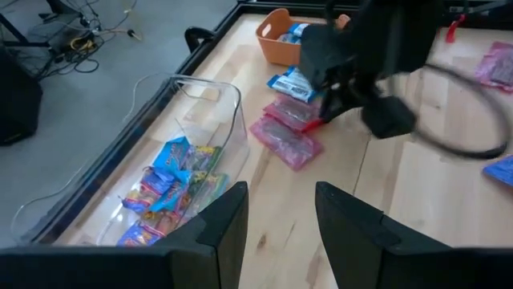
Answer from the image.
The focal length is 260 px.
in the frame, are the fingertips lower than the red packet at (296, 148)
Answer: Yes.
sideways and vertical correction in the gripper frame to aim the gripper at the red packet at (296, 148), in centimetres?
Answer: 4.5cm right / 7.6cm down.
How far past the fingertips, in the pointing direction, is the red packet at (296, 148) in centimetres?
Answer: 26.1cm.
